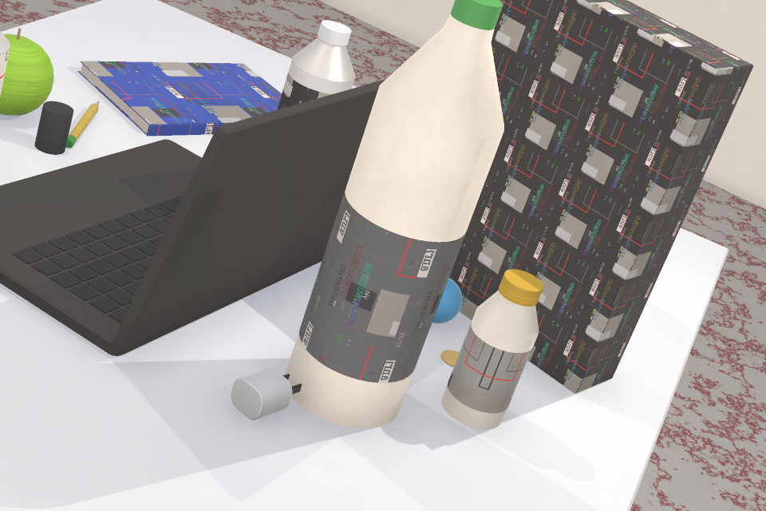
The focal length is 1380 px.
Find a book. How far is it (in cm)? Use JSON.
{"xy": [182, 94], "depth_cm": 138.9}
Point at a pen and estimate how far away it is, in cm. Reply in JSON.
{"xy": [82, 124], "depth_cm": 126.3}
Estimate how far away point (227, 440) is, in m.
0.921
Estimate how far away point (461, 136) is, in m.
0.880
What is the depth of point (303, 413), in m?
0.976
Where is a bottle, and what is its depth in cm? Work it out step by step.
Pixel: (400, 223)
Edges: (345, 188), (467, 228)
Size in the image = sqrt((467 - 345)^2 + (228 - 188)^2) = 128 px
Physical size ≈ 8.7 cm
Depth = focal length * physical size / size in the image = 1380 * 8.7 / 128 = 93.8 cm
